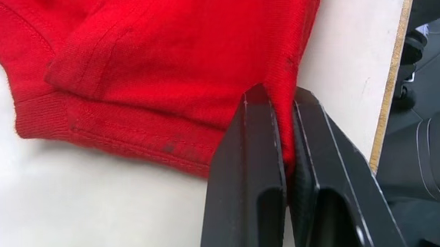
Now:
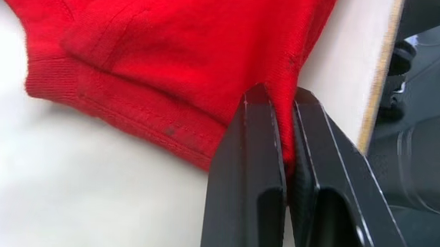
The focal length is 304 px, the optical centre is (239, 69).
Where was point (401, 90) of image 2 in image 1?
[411, 79]
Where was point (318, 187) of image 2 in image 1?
on the gripper
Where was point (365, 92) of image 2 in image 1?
moved
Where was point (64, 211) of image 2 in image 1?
out of view
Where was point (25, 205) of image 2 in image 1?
out of view
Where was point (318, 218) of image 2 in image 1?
on the gripper
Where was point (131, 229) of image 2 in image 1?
out of view
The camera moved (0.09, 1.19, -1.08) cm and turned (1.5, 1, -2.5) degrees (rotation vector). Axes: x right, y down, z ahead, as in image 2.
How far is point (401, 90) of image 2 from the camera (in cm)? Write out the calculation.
Same point in image 1: (411, 79)
Lens distortion: small
Corrected for the turn = (411, 79) rotated by (-1.5, -1, 2.5) degrees = (404, 94)
Disparity in y = 94 - 90 = 4 px, too small to triangulate
Depth by eye ≈ 79.5 cm
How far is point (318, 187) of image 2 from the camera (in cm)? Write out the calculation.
Same point in image 1: it moves with the camera, so can't triangulate
Depth by eye ≈ 5.8 cm
